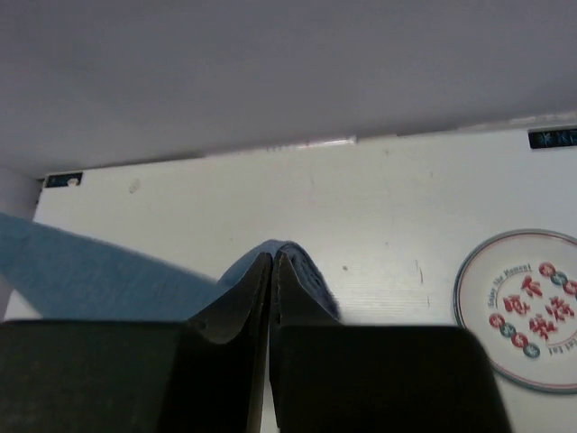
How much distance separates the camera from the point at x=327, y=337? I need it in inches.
1.3
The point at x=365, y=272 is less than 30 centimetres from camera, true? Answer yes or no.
no
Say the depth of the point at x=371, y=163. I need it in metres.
0.592
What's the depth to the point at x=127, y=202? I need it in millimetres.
728
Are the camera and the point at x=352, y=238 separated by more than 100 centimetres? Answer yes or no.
no
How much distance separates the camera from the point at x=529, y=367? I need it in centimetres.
43.7
